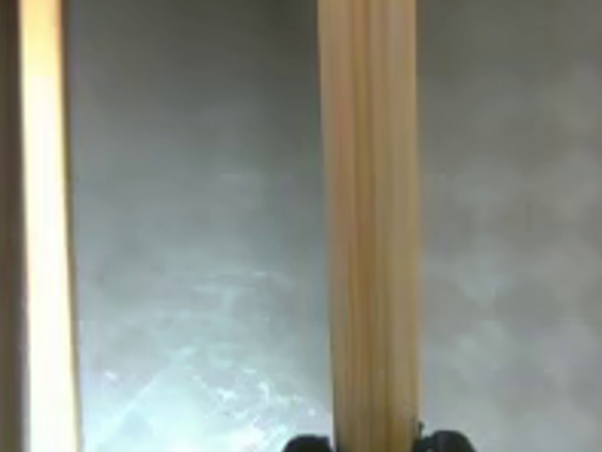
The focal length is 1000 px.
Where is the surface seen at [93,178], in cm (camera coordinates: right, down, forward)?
(-4.0, -1.0, 19.6)

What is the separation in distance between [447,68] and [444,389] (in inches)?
2.66

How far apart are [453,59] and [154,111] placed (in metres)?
0.06

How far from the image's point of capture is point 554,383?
214 millimetres

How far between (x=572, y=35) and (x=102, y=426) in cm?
12.5

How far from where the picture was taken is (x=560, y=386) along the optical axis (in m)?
0.21

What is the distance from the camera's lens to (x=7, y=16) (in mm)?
183

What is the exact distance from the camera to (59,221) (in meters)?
0.20

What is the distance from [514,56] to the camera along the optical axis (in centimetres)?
20.1

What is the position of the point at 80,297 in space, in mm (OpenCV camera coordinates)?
(-43, 14, 200)

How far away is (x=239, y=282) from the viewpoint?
8.00 inches

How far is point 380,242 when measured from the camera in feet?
0.29

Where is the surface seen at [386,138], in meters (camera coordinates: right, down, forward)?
(0.008, -0.008, 0.087)

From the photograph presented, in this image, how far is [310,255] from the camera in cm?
20.4

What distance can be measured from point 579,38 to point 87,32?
10.0 cm

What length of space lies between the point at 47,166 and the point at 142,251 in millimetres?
25

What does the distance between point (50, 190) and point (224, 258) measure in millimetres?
36

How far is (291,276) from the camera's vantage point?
8.03 inches
